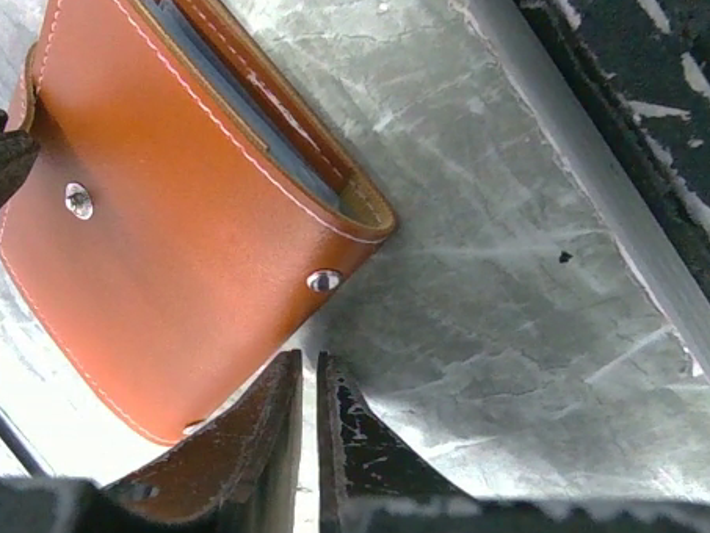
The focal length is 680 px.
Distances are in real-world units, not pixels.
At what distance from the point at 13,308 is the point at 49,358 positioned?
0.073 feet

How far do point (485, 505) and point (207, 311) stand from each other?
11.6 centimetres

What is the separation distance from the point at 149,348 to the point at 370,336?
0.06 m

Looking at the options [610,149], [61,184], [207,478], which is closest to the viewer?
[207,478]

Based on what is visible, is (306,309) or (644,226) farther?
(306,309)

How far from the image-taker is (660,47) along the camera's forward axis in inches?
3.55

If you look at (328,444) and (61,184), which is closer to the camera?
(328,444)

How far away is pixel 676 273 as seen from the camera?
4.01 inches

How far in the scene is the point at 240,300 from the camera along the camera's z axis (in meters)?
0.14

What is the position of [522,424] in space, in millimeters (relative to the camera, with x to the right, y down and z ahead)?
(32, 30, 127)

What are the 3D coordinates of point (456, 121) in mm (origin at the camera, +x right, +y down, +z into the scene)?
(17, -24, 112)

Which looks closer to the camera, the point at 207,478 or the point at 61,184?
the point at 207,478

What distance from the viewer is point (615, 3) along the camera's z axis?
9.1 centimetres

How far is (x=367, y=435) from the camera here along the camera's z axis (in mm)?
95

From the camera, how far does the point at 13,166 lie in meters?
0.13

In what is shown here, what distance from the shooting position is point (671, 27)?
0.291 ft

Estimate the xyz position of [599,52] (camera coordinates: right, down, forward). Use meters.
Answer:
(0.034, -0.029, 0.095)

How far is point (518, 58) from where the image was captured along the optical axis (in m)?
0.10

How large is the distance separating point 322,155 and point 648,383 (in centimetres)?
6.8

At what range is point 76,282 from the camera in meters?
0.17

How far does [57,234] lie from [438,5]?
0.11 m

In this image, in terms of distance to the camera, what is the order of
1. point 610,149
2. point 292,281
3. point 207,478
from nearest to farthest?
point 207,478 < point 610,149 < point 292,281
